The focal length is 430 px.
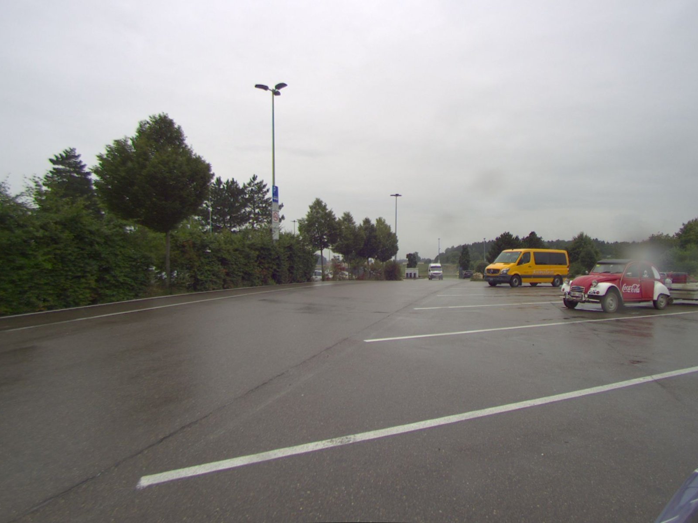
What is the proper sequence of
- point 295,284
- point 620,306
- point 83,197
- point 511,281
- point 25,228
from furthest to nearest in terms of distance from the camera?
point 511,281, point 295,284, point 83,197, point 620,306, point 25,228

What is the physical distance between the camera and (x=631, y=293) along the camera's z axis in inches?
490

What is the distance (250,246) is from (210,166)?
5.00 meters

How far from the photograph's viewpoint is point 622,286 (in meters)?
12.3

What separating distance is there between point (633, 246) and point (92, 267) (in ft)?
235

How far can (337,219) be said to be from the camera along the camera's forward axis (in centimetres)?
2938

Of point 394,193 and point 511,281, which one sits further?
point 394,193

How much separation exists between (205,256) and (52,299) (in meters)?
6.39

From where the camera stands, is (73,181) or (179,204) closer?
(179,204)

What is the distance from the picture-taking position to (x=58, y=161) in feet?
153

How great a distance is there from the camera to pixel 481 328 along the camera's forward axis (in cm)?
871

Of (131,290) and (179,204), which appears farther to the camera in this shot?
(179,204)

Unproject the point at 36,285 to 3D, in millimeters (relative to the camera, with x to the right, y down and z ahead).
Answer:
(-7677, 571, 10885)

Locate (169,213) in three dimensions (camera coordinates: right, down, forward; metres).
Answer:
(-6.27, -1.63, 15.26)

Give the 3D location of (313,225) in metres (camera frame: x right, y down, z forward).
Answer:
(-2.30, -2.26, 28.44)

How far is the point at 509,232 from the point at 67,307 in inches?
1693

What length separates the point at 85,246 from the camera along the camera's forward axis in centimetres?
1226

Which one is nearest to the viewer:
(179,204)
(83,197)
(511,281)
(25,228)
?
(25,228)

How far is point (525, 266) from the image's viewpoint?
25.3 meters

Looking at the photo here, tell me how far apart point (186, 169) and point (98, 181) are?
2.89m

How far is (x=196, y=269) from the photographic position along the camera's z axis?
17.1 metres

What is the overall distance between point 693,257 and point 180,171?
245 feet

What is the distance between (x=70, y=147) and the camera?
48.4 meters
